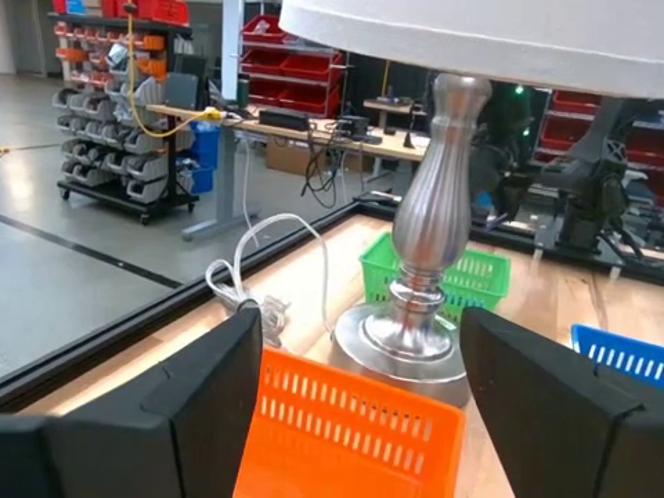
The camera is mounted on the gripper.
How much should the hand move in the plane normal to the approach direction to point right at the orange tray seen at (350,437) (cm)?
0.7 to the right, 16.1 down

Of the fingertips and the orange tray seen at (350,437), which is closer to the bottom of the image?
the orange tray seen at (350,437)

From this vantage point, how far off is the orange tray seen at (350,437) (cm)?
29.7

